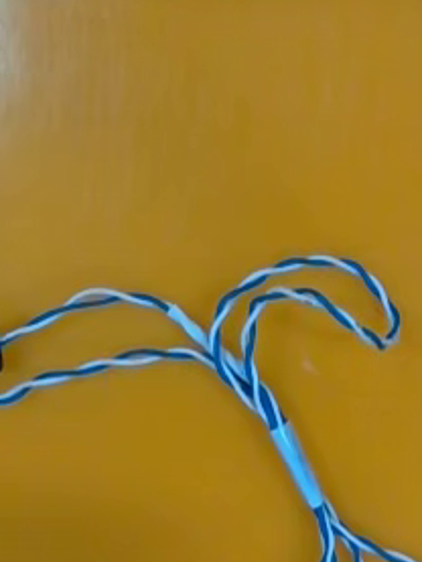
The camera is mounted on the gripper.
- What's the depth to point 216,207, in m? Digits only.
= 0.167
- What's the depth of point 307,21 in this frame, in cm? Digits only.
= 16.2
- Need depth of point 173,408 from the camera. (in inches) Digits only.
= 6.8
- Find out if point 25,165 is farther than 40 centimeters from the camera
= no
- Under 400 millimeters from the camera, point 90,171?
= yes
